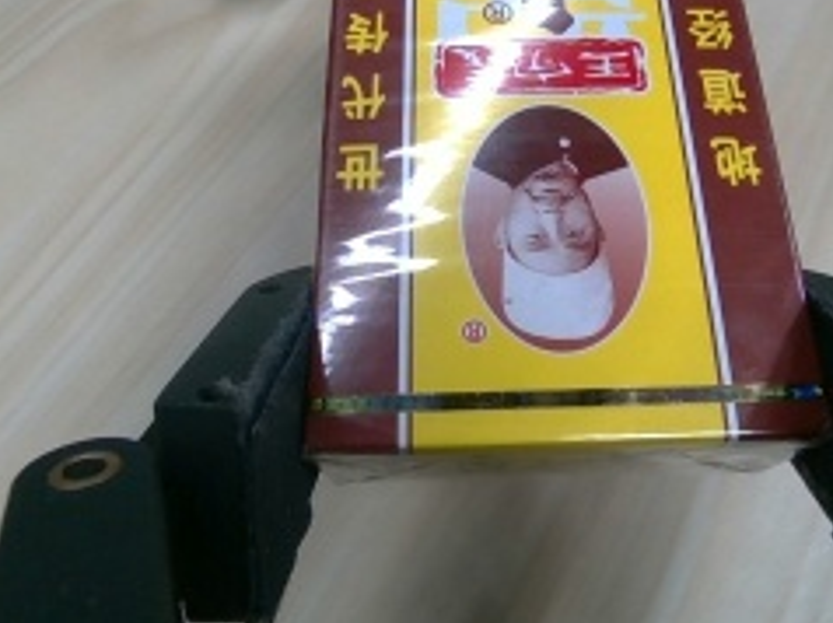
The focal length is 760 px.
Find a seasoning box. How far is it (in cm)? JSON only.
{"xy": [561, 299], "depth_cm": 8.7}
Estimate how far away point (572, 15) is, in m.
0.104
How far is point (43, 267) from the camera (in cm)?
16.1
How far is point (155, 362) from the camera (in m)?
0.154
